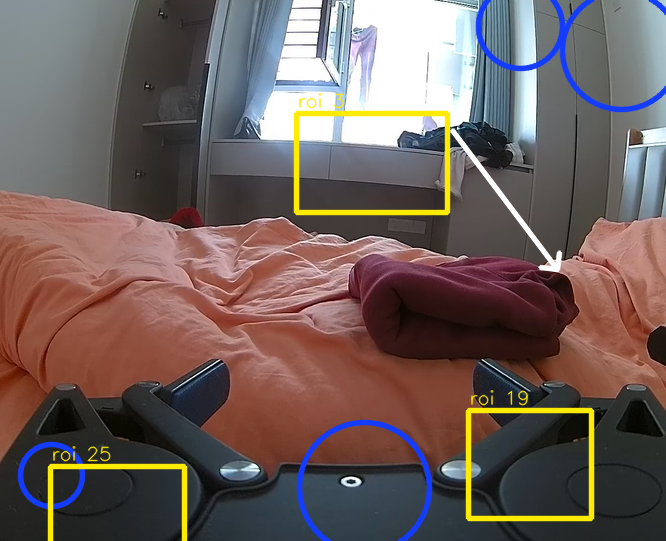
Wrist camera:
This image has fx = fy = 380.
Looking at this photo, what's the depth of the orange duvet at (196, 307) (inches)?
14

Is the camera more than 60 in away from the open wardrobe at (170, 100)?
Yep

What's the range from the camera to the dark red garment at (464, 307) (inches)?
12

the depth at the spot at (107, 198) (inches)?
73

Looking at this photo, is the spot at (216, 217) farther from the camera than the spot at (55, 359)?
Yep

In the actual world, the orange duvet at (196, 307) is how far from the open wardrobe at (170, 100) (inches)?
89

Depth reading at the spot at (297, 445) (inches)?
9

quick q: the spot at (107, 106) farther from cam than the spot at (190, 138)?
Nope

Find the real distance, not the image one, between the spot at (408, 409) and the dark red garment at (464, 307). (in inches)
4

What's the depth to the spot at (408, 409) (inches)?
10

